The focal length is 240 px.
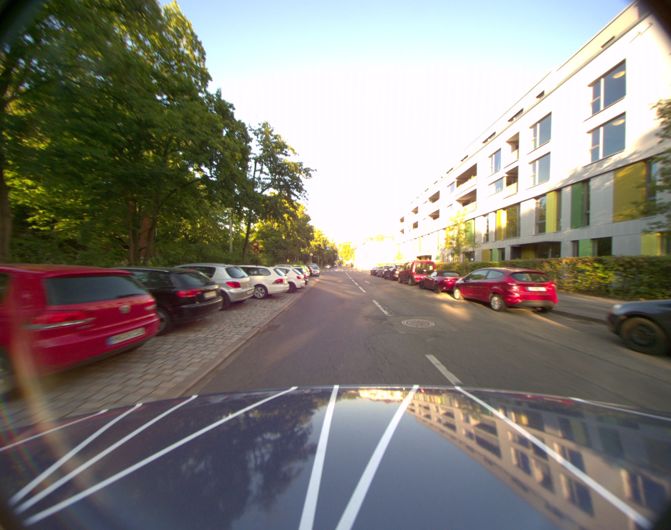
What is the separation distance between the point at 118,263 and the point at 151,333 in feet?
32.6

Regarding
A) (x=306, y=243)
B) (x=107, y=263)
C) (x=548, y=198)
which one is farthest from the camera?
(x=306, y=243)

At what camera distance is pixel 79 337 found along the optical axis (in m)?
2.81

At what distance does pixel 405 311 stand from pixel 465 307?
2868 mm

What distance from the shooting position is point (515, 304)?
7.16 meters

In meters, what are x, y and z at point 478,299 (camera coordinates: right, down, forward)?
(5.20, 1.18, 8.64)

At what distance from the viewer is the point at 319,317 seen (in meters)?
7.60

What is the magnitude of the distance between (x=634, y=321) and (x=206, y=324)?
30.2 ft

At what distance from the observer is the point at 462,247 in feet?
81.0

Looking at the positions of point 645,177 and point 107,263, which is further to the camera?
point 645,177

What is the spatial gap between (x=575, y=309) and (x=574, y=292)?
474cm

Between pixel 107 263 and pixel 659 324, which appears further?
pixel 107 263

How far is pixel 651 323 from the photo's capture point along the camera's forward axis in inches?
151

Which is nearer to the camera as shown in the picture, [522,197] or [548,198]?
[548,198]

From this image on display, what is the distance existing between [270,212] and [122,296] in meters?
12.8

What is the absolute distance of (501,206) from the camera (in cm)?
2207

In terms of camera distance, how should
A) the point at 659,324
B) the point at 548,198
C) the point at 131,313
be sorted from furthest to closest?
the point at 548,198
the point at 659,324
the point at 131,313

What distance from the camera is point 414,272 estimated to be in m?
16.4

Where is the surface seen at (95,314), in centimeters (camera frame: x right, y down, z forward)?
(-309, 59, 301)

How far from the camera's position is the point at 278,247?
1184 inches

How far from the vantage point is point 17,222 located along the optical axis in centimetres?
1517

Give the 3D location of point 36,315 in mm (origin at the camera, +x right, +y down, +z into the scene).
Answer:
(-3339, 531, 2616)

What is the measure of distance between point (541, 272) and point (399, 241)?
38.2 meters
